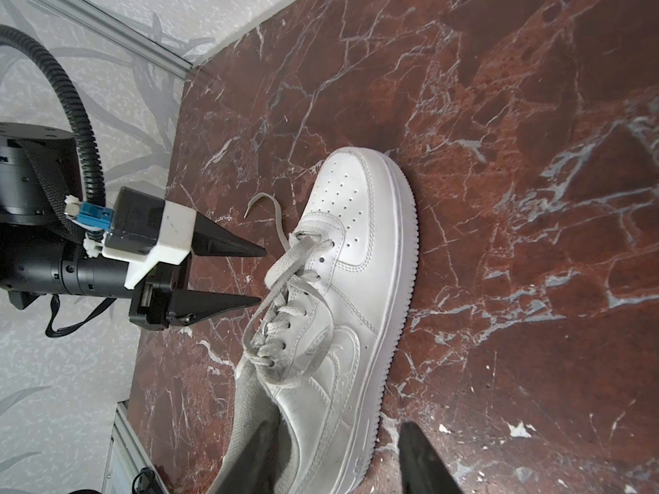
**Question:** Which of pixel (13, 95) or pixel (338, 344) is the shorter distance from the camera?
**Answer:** Pixel (338, 344)

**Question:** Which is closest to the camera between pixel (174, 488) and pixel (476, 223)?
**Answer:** Pixel (476, 223)

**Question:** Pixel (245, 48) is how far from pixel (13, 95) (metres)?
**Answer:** 0.422 m

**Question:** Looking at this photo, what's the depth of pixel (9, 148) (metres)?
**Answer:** 0.216 m

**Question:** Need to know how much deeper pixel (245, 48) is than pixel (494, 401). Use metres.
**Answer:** 0.312 m

